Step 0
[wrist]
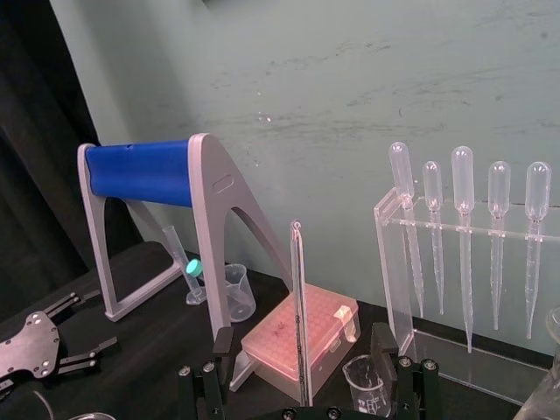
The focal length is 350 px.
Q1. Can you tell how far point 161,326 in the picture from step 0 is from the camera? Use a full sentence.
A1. Judging by eye, point 161,326 in the picture from step 0 is 20.8 inches from the camera.

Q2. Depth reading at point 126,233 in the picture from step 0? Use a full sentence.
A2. The depth at point 126,233 in the picture from step 0 is 47.9 inches.

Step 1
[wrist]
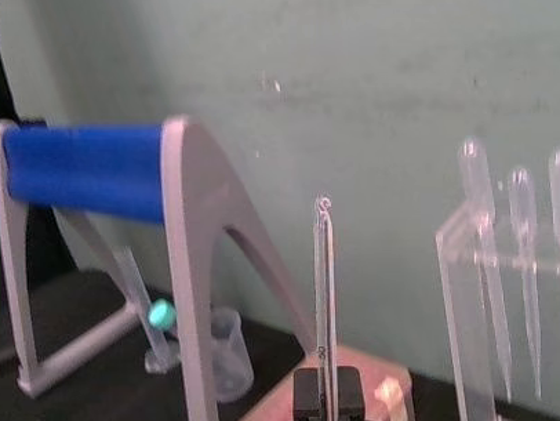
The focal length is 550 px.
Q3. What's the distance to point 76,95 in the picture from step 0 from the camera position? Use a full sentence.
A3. The estimated depth of point 76,95 in the picture from step 0 from the camera is 40.5 inches.

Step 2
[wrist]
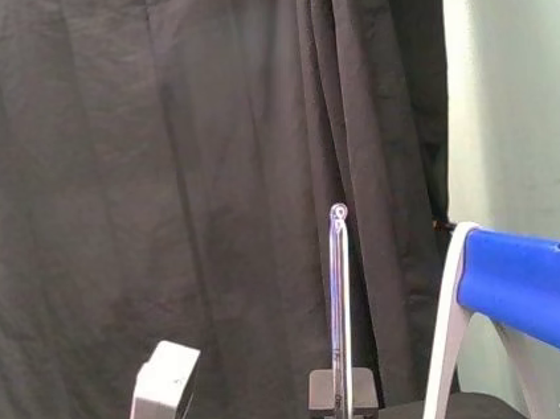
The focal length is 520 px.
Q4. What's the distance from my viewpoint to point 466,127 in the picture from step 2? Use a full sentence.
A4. The range from the camera to point 466,127 in the picture from step 2 is 48.6 inches.

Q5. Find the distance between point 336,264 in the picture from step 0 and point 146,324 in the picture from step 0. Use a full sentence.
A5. The distance separating point 336,264 in the picture from step 0 and point 146,324 in the picture from step 0 is roughly 19.0 inches.

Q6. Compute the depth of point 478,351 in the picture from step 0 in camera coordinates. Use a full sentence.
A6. From the lens, point 478,351 in the picture from step 0 is about 13.9 inches away.

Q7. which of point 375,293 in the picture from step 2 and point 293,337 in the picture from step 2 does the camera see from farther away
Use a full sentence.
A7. In terms of distance to the camera, between point 375,293 in the picture from step 2 and point 293,337 in the picture from step 2 the larger belongs to point 293,337 in the picture from step 2.

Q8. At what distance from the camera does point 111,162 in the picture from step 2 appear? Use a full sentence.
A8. The distance between the lens and point 111,162 in the picture from step 2 is 47.2 inches.

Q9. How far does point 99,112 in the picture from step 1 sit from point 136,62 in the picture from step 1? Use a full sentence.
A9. The straight-line distance between point 136,62 in the picture from step 1 and point 99,112 in the picture from step 1 is 8.3 inches.

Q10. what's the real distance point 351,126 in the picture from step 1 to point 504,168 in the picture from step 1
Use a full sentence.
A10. In the real scene, point 351,126 in the picture from step 1 and point 504,168 in the picture from step 1 are separated by 8.4 inches, point to point.

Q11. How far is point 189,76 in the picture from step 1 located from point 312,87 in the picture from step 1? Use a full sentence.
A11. Between point 189,76 in the picture from step 1 and point 312,87 in the picture from step 1, the distance is 10.3 inches.

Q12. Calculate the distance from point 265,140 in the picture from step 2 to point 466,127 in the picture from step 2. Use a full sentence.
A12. In the real scene, point 265,140 in the picture from step 2 and point 466,127 in the picture from step 2 are separated by 19.4 inches, point to point.

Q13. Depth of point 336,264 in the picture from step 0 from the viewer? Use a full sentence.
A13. Along the camera's viewing axis, point 336,264 in the picture from step 0 is 34.1 inches out.

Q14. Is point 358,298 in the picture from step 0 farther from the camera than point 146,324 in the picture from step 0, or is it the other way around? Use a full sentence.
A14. Of point 358,298 in the picture from step 0 and point 146,324 in the picture from step 0, the one farther from the camera is point 358,298 in the picture from step 0.

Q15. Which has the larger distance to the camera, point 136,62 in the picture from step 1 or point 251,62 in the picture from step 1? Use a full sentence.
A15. From the camera's viewpoint, the farther of point 136,62 in the picture from step 1 and point 251,62 in the picture from step 1 is point 136,62 in the picture from step 1.

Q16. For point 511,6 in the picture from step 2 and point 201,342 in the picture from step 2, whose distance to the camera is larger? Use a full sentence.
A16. Of the pair point 511,6 in the picture from step 2 and point 201,342 in the picture from step 2, the one farther out is point 201,342 in the picture from step 2.

